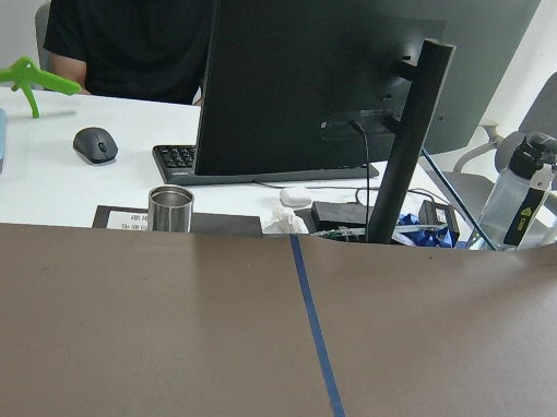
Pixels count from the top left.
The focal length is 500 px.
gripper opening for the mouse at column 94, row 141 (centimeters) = 6
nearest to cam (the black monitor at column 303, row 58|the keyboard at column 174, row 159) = black monitor
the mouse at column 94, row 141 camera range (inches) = 37
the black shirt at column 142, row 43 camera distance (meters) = 1.30
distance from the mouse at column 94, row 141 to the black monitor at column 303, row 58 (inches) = 19
